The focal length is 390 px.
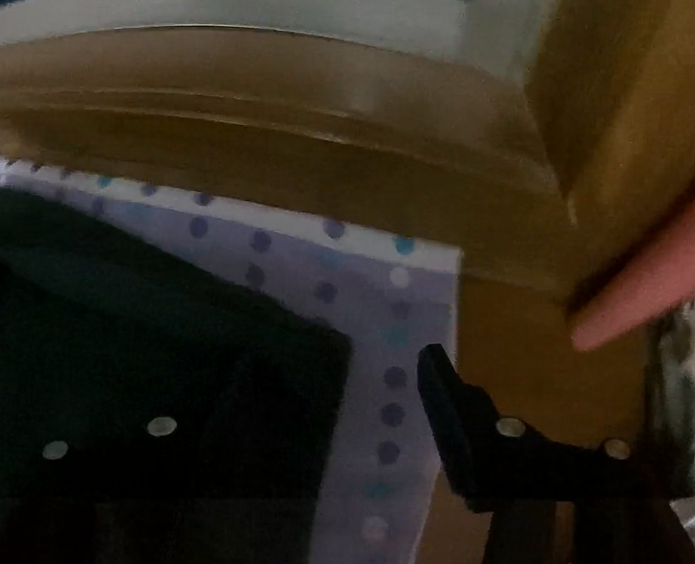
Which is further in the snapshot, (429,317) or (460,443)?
(429,317)

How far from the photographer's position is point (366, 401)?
192mm

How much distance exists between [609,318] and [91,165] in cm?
36.2

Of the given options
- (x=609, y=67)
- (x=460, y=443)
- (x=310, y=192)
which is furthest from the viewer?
(x=310, y=192)

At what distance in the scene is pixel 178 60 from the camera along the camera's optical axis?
7.78 inches

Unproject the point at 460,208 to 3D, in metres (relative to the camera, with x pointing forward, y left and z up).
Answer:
(0.198, -0.061, 0.039)

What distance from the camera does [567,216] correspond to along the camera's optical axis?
0.184m

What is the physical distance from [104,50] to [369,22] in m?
0.202

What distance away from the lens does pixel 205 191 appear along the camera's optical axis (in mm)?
227

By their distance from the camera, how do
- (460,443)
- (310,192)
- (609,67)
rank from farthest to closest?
(310,192) → (609,67) → (460,443)

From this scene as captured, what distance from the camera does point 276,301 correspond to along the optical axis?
0.668 feet

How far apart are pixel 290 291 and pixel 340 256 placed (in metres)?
0.037

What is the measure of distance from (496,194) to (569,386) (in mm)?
134

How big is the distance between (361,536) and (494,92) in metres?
0.266

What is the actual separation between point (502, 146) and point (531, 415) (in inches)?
6.15

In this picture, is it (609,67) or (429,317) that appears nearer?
(609,67)

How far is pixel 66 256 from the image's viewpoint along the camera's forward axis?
0.606ft

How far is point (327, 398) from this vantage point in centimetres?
18.3

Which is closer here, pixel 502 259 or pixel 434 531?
pixel 434 531

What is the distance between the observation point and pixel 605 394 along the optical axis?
210 mm

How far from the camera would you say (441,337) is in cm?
21.2

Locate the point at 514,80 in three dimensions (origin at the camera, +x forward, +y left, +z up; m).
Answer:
(0.224, -0.120, 0.138)

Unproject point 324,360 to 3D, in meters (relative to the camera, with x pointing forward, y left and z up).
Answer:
(0.189, 0.011, -0.040)
